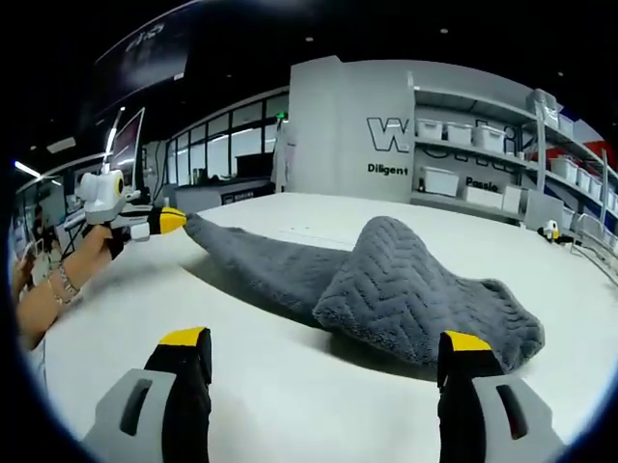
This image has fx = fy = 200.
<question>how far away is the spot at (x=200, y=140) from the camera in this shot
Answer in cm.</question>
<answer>437</answer>
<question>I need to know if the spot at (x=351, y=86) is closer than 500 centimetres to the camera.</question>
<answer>yes</answer>
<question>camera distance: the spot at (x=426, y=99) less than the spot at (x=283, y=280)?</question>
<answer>no</answer>
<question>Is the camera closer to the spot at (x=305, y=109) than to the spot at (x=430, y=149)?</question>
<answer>no</answer>
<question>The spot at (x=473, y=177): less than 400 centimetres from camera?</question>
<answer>yes</answer>
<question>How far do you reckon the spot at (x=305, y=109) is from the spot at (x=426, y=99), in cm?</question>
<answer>160</answer>
